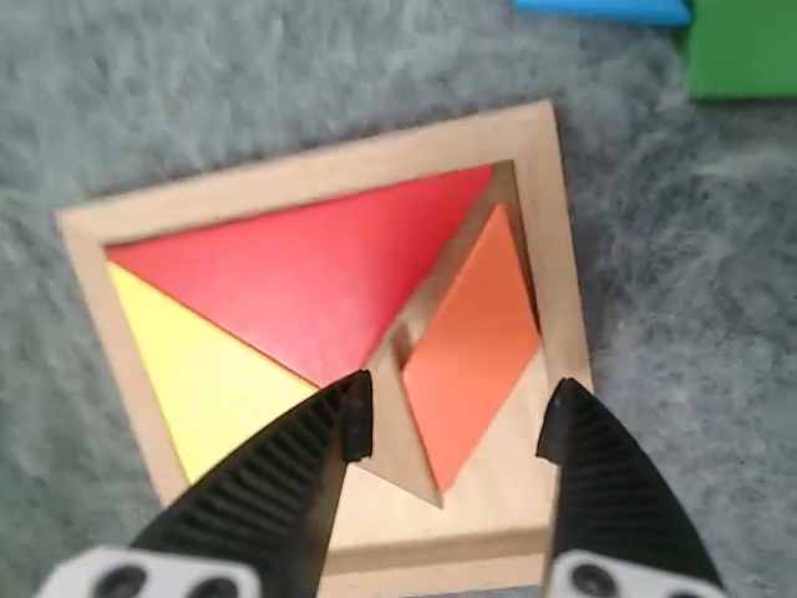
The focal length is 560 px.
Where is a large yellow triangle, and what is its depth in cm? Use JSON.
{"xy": [198, 375], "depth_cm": 14.6}
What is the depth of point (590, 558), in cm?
7.6
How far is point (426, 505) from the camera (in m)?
0.158
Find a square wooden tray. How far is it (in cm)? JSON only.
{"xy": [310, 168], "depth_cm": 12.9}
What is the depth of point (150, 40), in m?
0.130
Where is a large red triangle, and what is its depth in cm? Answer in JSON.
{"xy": [323, 293], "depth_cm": 13.6}
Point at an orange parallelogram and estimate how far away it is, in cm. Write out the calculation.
Position in the image: (473, 349)
Opposite edges: (429, 323), (520, 376)
Apparent size = sqrt((520 - 429)^2 + (376 - 323)^2) = 105 px
True size: about 2.6 cm
Distance from the camera = focal length * true size / apparent size = 560 * 2.6 / 105 = 13.9 cm
